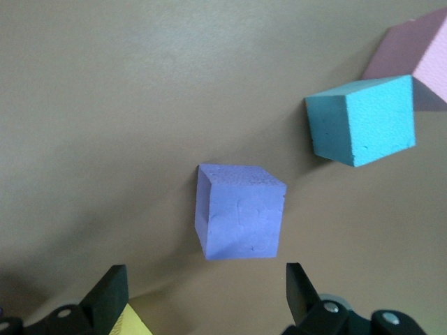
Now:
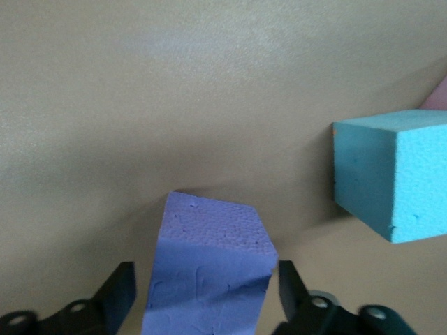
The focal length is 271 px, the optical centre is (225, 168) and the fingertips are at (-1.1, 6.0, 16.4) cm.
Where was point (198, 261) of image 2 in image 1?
[237, 196]
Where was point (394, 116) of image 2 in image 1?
[344, 87]
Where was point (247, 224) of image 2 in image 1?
[260, 174]
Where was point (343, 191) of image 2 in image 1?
[319, 144]
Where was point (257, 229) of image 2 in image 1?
[267, 176]
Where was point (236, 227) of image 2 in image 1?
[254, 176]
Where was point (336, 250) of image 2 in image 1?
[320, 189]
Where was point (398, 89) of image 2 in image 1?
[344, 68]
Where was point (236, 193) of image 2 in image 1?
[245, 159]
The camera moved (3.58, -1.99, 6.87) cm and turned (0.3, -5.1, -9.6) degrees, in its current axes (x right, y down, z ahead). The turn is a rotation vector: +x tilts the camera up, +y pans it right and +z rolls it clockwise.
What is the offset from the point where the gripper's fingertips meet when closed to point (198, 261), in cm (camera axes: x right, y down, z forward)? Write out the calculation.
Match in image 1: (237, 196)
Lens distortion: small
With the camera's turn undone = (237, 196) rotated by (-0.3, 5.1, 9.6) degrees = (256, 201)
Shift in y = 201 - 261 = -60 px
Pixels from centre = 201 - 168 = 33 px
Depth = (focal length * move down - pixels from centre * move ahead) / shift = (271 * (-1.99) - 33 * 6.87) / (-60) = (-539.29 - 226.71) / (-60) = -766 / (-60) = 12.8 cm
Right of the camera = (x - centre x) * depth / focal length = (198 - 225) * 12.8 / 271 = -1.3 cm
Down from the camera = (y - centre y) * depth / focal length = (261 - 168) * 12.8 / 271 = 4.4 cm
Offset = (right, down, depth) - fingertips = (-1.3, 4.4, 12.8) - (-1.1, 6.0, 16.4) = (-0.2, -1.6, -3.6) cm
Between the fingers? no
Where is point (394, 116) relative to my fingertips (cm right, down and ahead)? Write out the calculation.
Match in image 1: (344, 87)
Lens distortion: small
With the camera's turn undone = (344, 87) rotated by (-0.3, 5.1, 9.6) degrees = (386, 109)
Shift in x = 386 - 394 = -8 px, too small to triangulate
Depth by eye ~ 16.8 cm
Right of the camera = (x - centre x) * depth / focal length = (394 - 225) * 16.8 / 271 = 10.5 cm
Down from the camera = (y - centre y) * depth / focal length = (116 - 168) * 16.8 / 271 = -3.2 cm
Offset = (right, down, depth) - fingertips = (10.5, -3.2, 16.8) - (-1.1, 6.0, 16.4) = (11.6, -9.2, 0.4) cm
Between the fingers? no
